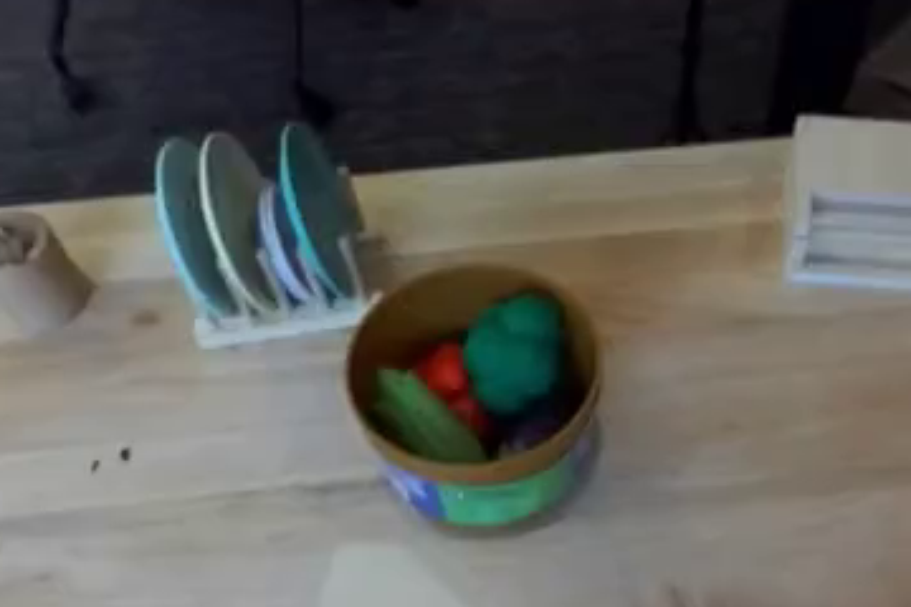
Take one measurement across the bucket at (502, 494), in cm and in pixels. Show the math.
Physical span ≈ 15.2 cm
Opposite edges: (474, 266), (474, 529)
Apparent span = 529 - 266 = 263 px
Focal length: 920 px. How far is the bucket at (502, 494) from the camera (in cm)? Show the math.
Distance from the camera = focal length · physical span / apparent span = 920 · 15.2 / 263 = 53.2 cm
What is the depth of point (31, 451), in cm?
58.8
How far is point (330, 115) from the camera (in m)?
2.112
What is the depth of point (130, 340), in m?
0.635
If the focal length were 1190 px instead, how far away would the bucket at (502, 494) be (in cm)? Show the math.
Distance from the camera = focal length · physical span / apparent span = 1190 · 15.2 / 263 = 68.8 cm
